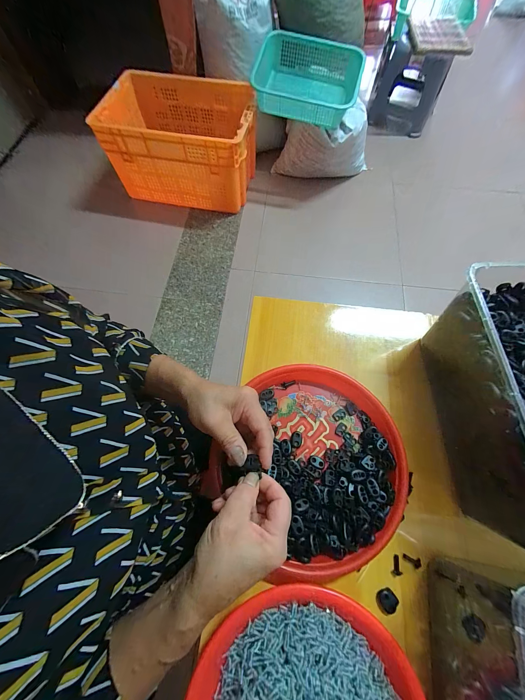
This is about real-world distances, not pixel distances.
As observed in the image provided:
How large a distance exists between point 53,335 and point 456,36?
6.600 ft

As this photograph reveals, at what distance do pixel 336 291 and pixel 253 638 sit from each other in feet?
3.471

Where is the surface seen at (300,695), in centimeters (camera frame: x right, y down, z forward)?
(3.4, 31.6, 23.8)

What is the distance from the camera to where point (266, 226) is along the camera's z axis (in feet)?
4.408

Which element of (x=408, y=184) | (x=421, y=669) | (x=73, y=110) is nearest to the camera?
(x=421, y=669)

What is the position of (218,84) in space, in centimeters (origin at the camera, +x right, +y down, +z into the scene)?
(-18.0, -108.6, 106.7)

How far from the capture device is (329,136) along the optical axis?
3.514 feet

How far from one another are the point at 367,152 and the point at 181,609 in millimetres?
2119

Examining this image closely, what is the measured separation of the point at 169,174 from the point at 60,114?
905 millimetres

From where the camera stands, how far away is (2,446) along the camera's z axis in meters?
0.170

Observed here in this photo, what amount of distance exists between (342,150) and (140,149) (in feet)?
2.735

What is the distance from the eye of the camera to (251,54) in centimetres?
102.6

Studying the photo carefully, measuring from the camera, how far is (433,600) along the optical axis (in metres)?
0.283

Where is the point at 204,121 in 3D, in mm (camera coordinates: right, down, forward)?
(-271, -1070, 1218)

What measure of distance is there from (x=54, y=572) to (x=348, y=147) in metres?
1.492

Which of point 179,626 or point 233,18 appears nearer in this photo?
point 179,626

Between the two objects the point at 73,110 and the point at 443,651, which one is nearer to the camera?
the point at 443,651

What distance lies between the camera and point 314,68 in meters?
1.070

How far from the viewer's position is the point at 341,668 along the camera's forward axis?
9.83 inches

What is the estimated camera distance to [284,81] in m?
1.111

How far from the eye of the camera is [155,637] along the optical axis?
20.6cm

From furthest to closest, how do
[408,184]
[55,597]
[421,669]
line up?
[408,184] > [421,669] > [55,597]

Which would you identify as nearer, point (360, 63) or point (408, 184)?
point (360, 63)
